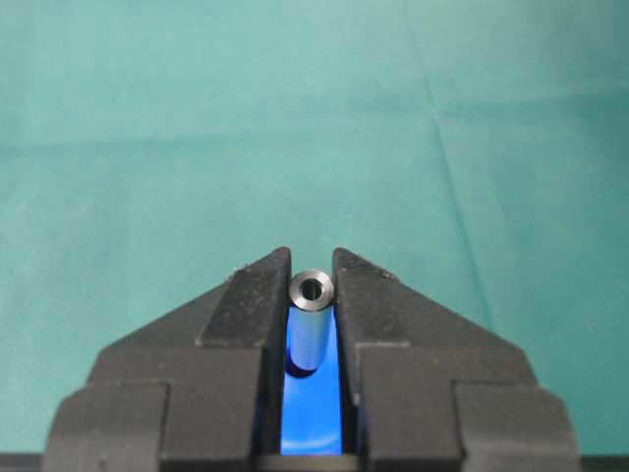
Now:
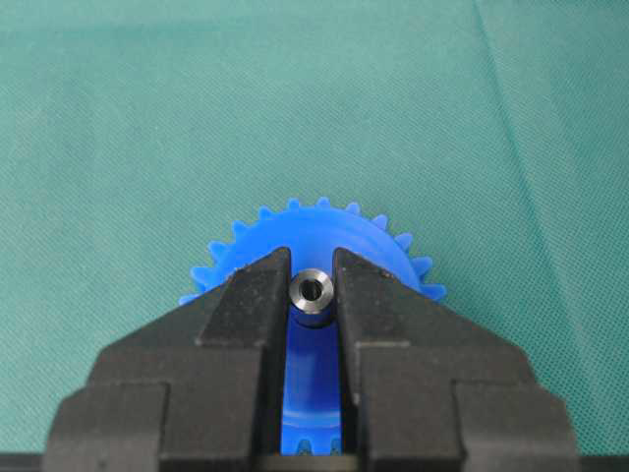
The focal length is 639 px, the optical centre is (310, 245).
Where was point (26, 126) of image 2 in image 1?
[73, 221]
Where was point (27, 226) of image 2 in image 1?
[75, 303]
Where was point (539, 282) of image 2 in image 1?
hidden
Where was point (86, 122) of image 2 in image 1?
[122, 218]
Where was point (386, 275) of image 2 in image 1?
on the gripper
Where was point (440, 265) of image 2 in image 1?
hidden
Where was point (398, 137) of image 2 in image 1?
[373, 228]
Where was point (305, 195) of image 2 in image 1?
hidden
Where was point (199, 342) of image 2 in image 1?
on the gripper
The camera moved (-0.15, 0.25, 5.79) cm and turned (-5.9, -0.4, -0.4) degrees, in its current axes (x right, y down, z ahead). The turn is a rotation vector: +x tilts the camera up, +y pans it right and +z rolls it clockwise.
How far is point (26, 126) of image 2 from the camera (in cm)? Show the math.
Same point in image 1: (73, 221)
Lens distortion: small
With the camera's turn undone = (73, 221) rotated by (5.9, 0.4, 0.4) degrees = (76, 153)
Shift in x = 76 - 26 = 50 px
Pixels from centre = 76 - 310 = -234 px
Depth = (focal length * move right - pixels from centre * move ahead) / shift = (639 * (-0.15) - (-234) * 5.79) / 50 = (-95.85 - (-1354.86)) / 50 = 1259.01 / 50 = 25.2 cm
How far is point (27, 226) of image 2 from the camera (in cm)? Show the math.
Same point in image 1: (75, 303)
Lens distortion: small
With the camera's turn undone = (75, 303) rotated by (5.9, 0.4, 0.4) degrees = (81, 235)
Shift in x = 81 - 27 = 54 px
Pixels from centre = 81 - 310 = -229 px
Depth = (focal length * move right - pixels from centre * move ahead) / shift = (639 * (-0.15) - (-229) * 5.79) / 54 = (-95.85 - (-1325.91)) / 54 = 1230.06 / 54 = 22.8 cm
